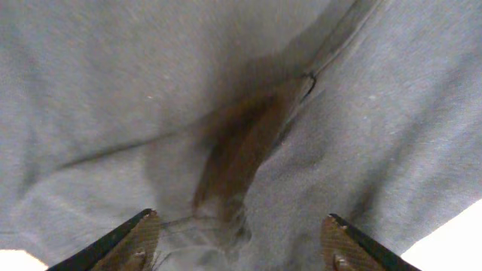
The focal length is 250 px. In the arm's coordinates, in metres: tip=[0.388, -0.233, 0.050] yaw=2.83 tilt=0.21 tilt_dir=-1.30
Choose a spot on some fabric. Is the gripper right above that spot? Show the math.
Fabric: pixel (124, 70)
Where the gripper would land: (249, 176)
Offset right in the image ≈ -0.071 m
Offset up in the image ≈ 0.056 m
Image right, in the arm's axes = (cos(yaw), sin(yaw)) = (cos(2.83), sin(2.83)) = (-0.952, 0.307)
Image up, in the arm's axes = (-sin(yaw), cos(yaw)) = (-0.307, -0.952)
Move = offset right · image right + offset up · image up = -0.071 · (-0.952, 0.307) + 0.056 · (-0.307, -0.952) = (0.050, -0.075) m
New position = tip + move = (0.388, -0.233) + (0.050, -0.075) = (0.438, -0.308) m
Distance to move = √(0.050² + (-0.075)²) = 0.090 m
Lined up (within 0.02 m)? 0.090 ≥ 0.02, so no
